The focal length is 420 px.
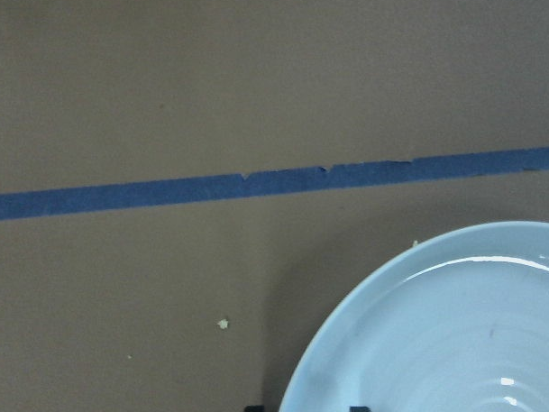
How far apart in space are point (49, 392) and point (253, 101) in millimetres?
132

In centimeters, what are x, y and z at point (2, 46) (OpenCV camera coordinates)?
(-10.3, -6.0, 15.9)

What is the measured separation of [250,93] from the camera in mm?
166

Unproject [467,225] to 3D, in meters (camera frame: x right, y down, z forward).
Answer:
(0.079, 0.008, 0.171)

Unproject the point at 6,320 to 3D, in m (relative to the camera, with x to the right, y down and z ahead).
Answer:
(-0.097, 0.042, 0.153)

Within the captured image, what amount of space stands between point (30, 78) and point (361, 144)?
0.130 m

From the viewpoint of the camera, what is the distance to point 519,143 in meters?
0.176

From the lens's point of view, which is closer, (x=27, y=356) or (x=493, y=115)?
(x=27, y=356)

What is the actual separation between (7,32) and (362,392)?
0.626 feet

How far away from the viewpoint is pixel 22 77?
6.25 inches

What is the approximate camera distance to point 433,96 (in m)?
0.173

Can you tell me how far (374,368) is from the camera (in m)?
0.157

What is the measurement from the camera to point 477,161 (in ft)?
0.568

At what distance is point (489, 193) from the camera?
0.173 meters

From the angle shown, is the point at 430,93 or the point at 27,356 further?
the point at 430,93

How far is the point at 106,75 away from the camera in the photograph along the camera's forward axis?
16.2 cm

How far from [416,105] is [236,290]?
0.105m

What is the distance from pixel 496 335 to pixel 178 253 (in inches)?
4.97

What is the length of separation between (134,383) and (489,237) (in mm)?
144

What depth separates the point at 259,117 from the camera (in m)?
0.166
